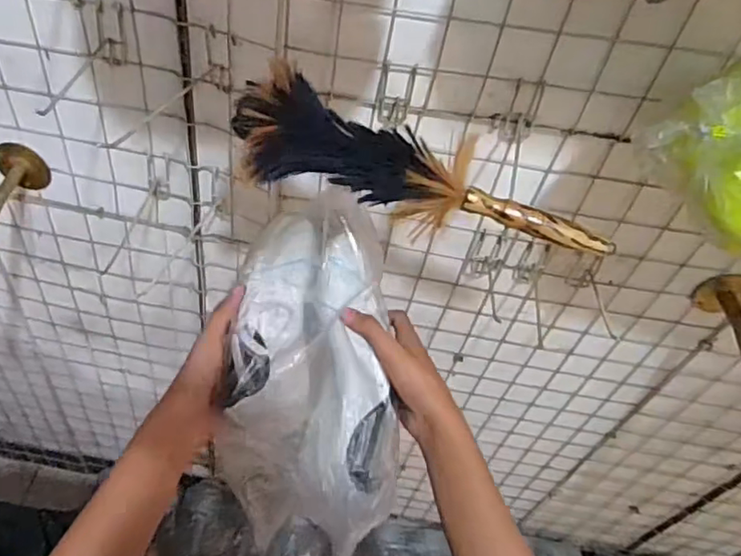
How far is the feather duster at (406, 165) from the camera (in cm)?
47.0
